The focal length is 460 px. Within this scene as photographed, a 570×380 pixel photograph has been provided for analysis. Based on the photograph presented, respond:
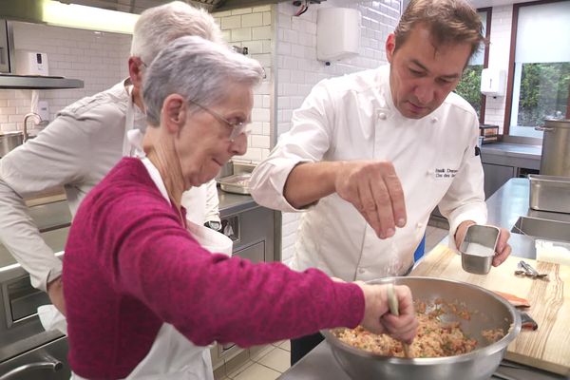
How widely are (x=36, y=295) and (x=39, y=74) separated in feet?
5.47

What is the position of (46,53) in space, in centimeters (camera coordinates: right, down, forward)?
(-159, -91, 303)

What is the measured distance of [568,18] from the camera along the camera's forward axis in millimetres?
6027

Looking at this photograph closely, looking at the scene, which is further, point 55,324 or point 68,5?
point 68,5

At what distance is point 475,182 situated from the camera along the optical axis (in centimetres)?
195

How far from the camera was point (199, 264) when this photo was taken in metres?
0.70

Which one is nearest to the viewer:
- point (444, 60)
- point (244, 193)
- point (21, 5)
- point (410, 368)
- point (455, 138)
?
point (410, 368)

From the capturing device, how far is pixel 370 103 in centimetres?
178

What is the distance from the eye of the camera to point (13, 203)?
1.58 metres

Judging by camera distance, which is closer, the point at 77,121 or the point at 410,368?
the point at 410,368

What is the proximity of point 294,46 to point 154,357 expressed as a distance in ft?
9.61

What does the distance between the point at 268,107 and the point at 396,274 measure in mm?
2057

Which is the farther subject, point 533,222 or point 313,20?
point 313,20

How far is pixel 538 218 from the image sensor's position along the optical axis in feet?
9.14

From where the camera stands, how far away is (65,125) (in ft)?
5.17

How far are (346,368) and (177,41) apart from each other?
2.60 ft

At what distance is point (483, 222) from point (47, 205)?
239cm

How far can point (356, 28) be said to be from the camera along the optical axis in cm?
364

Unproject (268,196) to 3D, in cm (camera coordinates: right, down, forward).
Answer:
(-5, 2, 150)

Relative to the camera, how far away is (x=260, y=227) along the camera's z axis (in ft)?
11.0

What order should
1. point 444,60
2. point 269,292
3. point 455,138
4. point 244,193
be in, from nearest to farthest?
point 269,292 < point 444,60 < point 455,138 < point 244,193

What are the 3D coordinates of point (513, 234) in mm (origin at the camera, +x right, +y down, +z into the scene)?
(1205, 233, 2410)

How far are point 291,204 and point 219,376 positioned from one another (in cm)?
209
